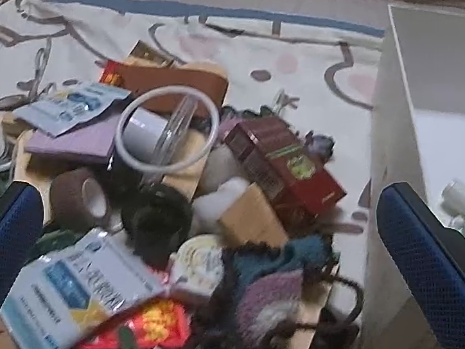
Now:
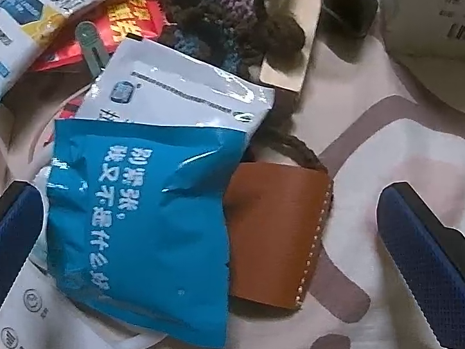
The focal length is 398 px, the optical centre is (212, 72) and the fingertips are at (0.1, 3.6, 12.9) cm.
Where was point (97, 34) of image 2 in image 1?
[133, 334]
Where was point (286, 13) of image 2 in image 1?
out of view
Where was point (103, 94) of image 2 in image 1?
out of view
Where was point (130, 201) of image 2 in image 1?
out of view
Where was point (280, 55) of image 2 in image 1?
out of view
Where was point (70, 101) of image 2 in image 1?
out of view
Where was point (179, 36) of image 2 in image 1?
out of view
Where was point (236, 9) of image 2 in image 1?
[247, 340]
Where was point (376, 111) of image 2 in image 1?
out of view
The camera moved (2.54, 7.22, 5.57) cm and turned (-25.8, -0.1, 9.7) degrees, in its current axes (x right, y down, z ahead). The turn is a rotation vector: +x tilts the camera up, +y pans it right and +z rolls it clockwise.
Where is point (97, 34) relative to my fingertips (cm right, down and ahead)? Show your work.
Match in image 1: (133, 334)
Lens distortion: too large to triangulate
Depth ~ 17.1 cm
Right of the camera ~ -5.1 cm
Down from the camera ~ -1.7 cm
From the fingertips = (right, down, depth) - fingertips = (-5.1, -1.7, 17.1) - (0.1, 3.6, 12.9) = (-5.2, -5.3, 4.2) cm
Between the fingers? no
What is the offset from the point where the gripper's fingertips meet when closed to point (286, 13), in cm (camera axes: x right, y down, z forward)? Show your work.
Match in image 1: out of view, so can't triangulate
Depth ~ 16.0 cm
Right of the camera = (x - centre x) * depth / focal length = (286 - 212) * 16.0 / 398 = 3.0 cm
Down from the camera = (y - centre y) * depth / focal length = (13 - 72) * 16.0 / 398 = -2.4 cm
From the fingertips = (right, down, depth) - fingertips = (3.0, -2.4, 16.0) - (0.1, 3.6, 12.9) = (2.9, -6.0, 3.1) cm
Between the fingers? no
